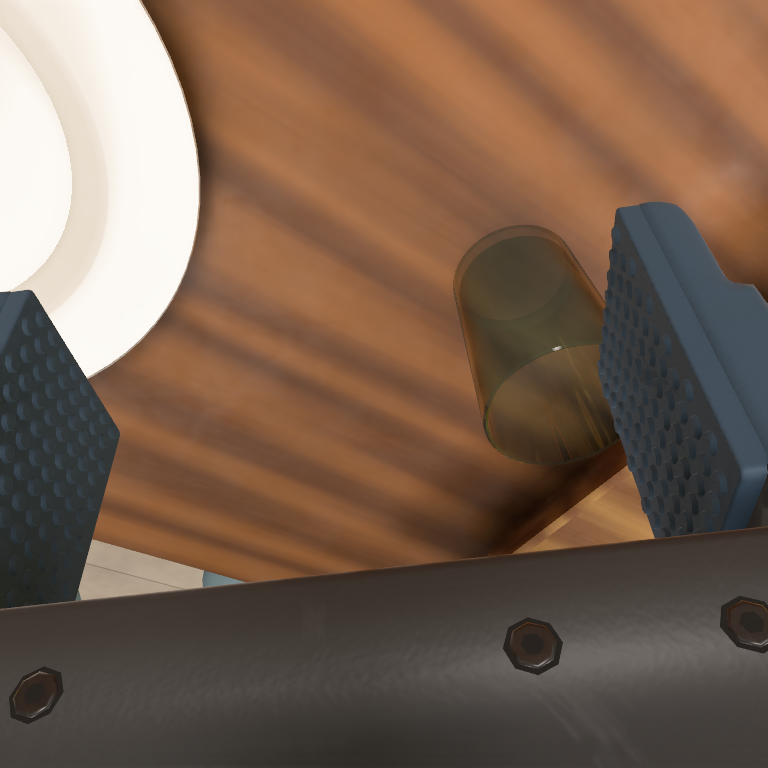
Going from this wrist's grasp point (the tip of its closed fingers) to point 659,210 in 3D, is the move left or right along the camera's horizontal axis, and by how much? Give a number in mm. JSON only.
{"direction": "right", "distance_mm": 50}

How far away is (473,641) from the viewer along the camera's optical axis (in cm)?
6.2

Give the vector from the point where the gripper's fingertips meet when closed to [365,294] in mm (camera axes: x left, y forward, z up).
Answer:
(1, 253, 38)

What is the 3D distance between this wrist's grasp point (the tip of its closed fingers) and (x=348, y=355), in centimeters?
28.1

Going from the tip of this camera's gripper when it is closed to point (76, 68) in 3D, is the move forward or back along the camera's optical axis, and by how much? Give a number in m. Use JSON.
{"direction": "forward", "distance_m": 0.148}

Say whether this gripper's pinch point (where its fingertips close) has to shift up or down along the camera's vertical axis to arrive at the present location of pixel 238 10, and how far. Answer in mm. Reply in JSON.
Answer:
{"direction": "up", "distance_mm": 137}

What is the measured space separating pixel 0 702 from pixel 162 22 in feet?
0.930

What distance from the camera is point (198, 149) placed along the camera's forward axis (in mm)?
321

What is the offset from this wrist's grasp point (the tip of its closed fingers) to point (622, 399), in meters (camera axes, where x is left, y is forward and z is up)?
(-0.048, -0.009, -0.012)

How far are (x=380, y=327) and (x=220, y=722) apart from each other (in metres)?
0.345

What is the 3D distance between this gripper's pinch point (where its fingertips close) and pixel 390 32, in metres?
0.214

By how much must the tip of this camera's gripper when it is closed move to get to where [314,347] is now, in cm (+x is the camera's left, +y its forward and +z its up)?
(3.0, 27.4, 1.1)

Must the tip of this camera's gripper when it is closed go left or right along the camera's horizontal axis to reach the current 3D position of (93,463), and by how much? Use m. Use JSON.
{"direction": "left", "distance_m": 0.045}

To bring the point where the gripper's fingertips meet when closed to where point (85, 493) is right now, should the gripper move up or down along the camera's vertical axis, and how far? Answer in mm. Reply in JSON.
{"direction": "down", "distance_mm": 28}

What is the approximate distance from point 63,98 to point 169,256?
7.7cm

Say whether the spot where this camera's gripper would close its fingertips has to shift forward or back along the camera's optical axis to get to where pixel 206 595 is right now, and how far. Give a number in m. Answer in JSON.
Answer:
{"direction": "back", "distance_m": 0.062}

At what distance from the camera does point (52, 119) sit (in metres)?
0.300

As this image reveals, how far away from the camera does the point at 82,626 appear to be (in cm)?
6.8

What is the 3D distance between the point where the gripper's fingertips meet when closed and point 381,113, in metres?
0.218

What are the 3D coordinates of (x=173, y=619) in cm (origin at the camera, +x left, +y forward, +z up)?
(1.9, 6.7, -2.2)
